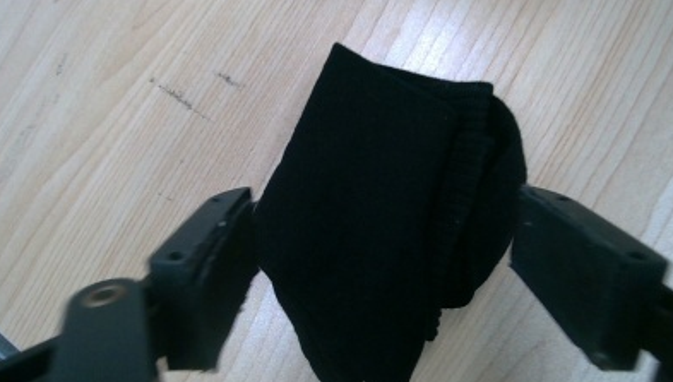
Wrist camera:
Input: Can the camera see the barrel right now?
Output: No
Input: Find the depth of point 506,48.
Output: ~152mm
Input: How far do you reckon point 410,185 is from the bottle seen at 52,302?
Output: This image doesn't seem to have a bottle in it.
